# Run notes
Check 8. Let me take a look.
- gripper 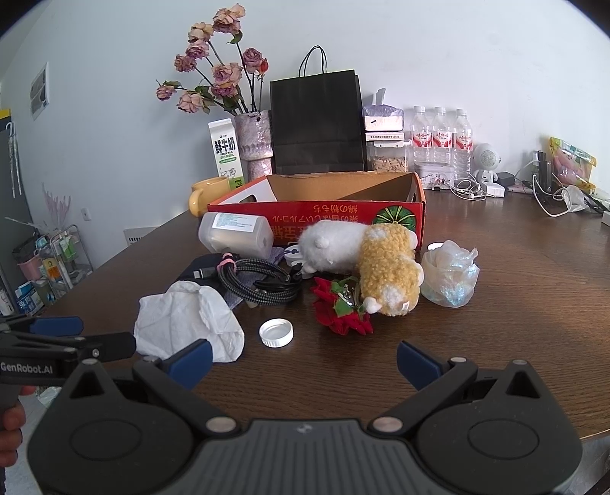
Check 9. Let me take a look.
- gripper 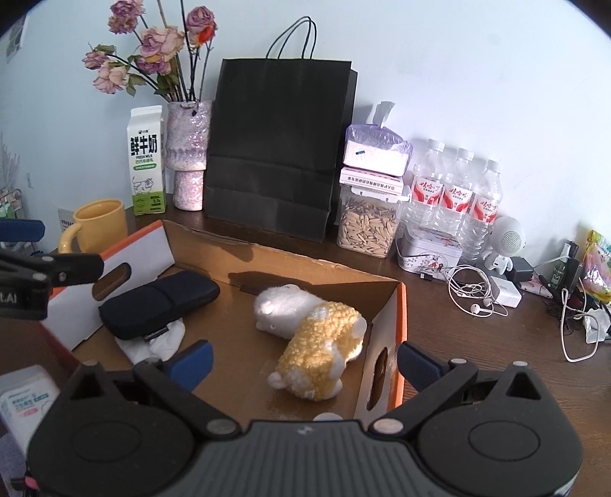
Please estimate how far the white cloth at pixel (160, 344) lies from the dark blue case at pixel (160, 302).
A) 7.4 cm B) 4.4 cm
B) 4.4 cm

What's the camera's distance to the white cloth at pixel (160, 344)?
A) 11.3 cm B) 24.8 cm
B) 24.8 cm

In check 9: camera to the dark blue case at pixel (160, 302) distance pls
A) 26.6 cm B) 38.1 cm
A) 26.6 cm

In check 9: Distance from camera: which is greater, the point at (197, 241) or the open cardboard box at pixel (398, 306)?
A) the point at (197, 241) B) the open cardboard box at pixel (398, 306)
A) the point at (197, 241)

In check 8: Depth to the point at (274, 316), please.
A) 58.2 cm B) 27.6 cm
B) 27.6 cm

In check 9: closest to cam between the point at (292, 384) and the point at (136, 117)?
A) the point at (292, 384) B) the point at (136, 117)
A) the point at (292, 384)

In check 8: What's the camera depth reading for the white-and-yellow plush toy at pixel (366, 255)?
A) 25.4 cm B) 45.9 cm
A) 25.4 cm

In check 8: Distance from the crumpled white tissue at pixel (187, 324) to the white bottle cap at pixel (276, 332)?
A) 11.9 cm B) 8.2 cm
B) 8.2 cm

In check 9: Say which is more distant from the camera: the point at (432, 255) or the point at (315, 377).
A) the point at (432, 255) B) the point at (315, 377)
A) the point at (432, 255)

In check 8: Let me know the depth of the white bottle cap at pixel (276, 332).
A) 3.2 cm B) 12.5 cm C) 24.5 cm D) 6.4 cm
C) 24.5 cm

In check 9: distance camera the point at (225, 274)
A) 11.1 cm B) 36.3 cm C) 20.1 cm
B) 36.3 cm

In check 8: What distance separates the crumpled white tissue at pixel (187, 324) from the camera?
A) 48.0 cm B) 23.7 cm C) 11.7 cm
B) 23.7 cm

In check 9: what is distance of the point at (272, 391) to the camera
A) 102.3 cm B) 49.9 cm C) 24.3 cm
C) 24.3 cm

